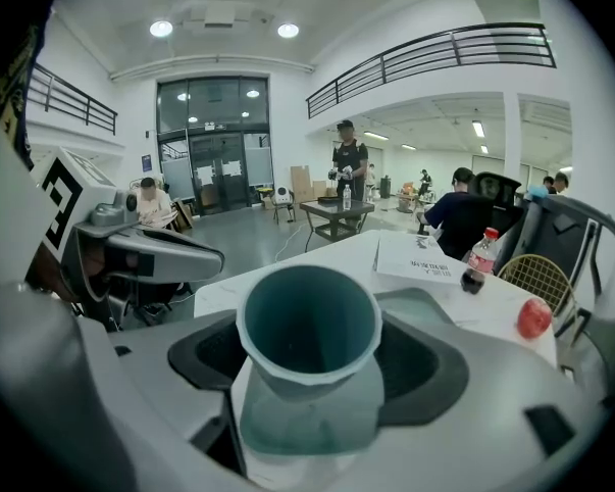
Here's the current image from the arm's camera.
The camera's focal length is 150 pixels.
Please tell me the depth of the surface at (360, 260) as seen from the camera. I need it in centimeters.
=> 43.4 cm
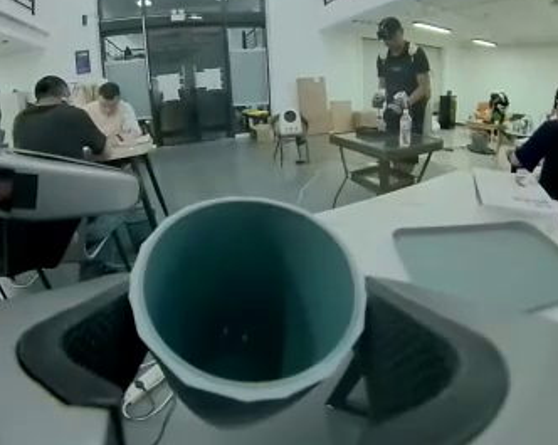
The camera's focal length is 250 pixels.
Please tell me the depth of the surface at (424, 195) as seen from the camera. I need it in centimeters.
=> 65.8 cm
